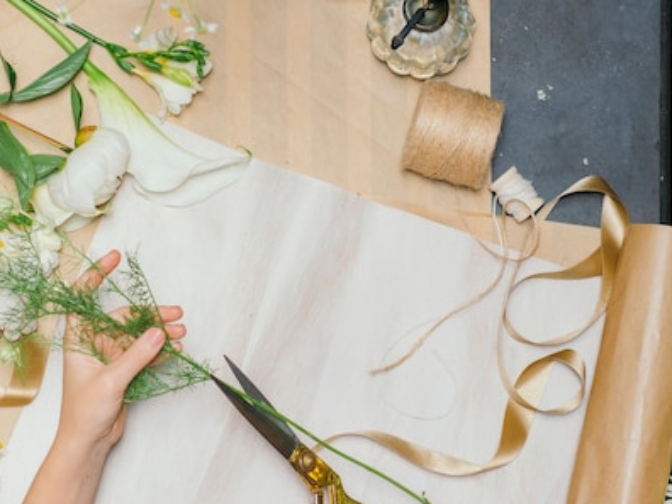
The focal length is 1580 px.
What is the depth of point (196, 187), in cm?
141.8
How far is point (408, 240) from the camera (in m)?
1.429
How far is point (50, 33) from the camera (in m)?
1.406
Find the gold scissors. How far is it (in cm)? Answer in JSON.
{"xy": [306, 472], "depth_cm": 138.4}
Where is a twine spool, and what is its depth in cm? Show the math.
Location: (453, 134)
Edges: (447, 180), (459, 87)
Apparent span = sqrt((459 - 447)^2 + (180 - 87)^2) = 94 px
Physical span ≈ 8.3 cm
Depth = focal length * physical span / apparent span = 1580 * 8.3 / 94 = 139.5 cm
